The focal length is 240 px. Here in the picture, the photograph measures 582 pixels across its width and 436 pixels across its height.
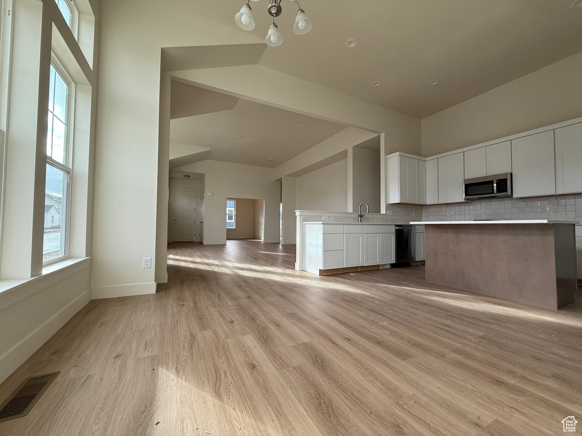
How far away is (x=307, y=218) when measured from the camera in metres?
4.53

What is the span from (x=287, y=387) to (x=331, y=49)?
3.99 m

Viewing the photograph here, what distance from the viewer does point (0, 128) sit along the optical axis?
1394 millimetres

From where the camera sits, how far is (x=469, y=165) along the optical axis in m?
4.50

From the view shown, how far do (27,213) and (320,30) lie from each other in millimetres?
3486

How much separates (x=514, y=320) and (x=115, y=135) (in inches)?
162

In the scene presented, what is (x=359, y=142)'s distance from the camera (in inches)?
230

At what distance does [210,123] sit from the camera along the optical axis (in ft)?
19.8

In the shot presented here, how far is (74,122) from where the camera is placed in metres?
2.26

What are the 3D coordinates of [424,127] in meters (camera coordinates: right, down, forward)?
(3.08, -2.08, 5.61)

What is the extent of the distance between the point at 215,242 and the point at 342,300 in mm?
7669

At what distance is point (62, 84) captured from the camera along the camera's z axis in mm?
2092

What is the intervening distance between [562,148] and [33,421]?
18.8ft

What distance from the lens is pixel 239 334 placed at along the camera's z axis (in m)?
1.73

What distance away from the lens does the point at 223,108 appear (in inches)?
191

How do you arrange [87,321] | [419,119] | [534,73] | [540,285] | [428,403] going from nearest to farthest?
[428,403]
[87,321]
[540,285]
[534,73]
[419,119]

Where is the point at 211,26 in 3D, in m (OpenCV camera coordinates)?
(-1.00, -2.39, 3.03)

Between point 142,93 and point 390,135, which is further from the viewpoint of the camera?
point 390,135

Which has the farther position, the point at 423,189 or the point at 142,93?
the point at 423,189

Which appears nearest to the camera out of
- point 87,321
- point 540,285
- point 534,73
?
point 87,321

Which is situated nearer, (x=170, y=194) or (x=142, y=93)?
(x=142, y=93)

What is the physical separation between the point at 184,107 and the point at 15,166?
359 centimetres

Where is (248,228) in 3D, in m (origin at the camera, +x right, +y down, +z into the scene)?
(-2.41, 0.59, 13.88)
